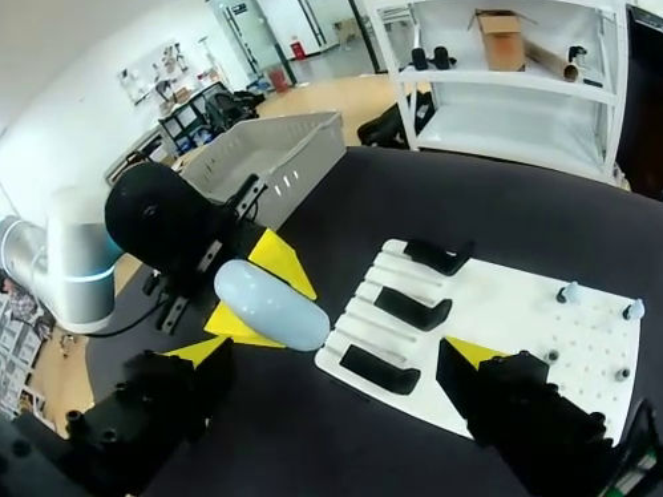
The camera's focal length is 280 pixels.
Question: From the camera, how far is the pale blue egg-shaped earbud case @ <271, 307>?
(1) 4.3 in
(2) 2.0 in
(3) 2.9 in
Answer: 1

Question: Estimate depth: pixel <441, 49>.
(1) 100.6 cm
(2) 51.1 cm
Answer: 1

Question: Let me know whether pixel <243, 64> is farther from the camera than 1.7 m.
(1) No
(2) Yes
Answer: 2

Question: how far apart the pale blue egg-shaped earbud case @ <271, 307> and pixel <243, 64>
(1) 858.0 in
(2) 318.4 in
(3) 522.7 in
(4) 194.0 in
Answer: 4

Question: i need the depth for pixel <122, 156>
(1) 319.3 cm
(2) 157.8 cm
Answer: 1

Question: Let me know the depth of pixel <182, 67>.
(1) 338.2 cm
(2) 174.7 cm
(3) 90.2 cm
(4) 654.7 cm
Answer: 1

